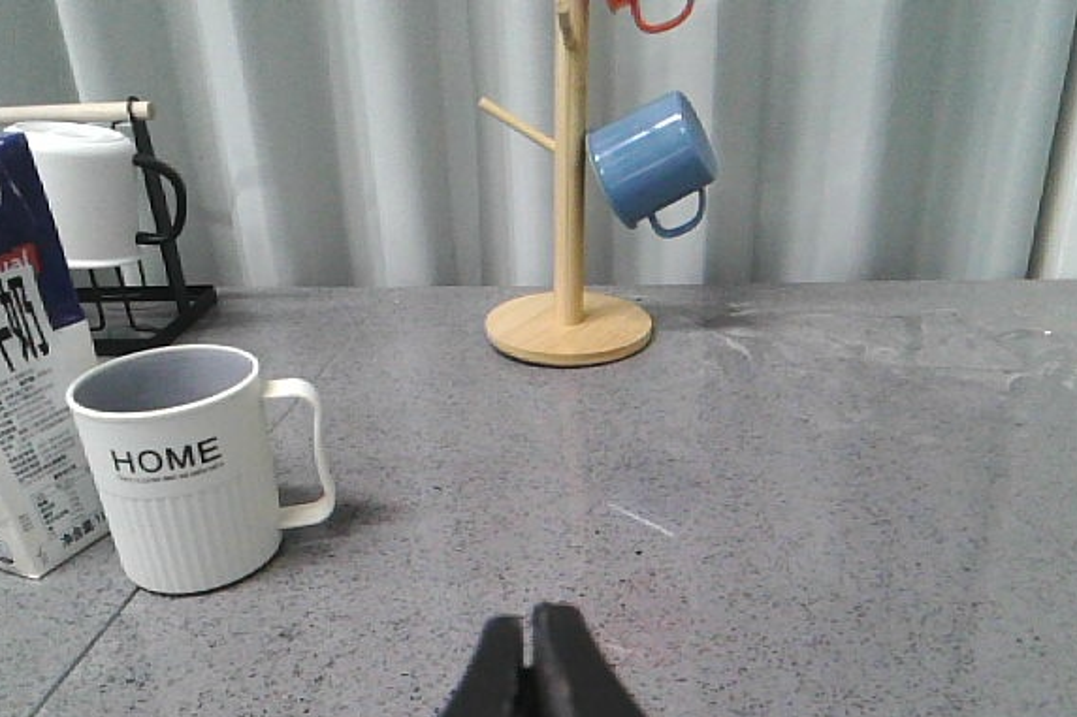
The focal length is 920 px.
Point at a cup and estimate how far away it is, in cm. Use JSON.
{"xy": [172, 418], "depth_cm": 39.2}
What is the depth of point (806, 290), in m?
0.772
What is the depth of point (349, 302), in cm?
80.6
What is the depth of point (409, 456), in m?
0.546
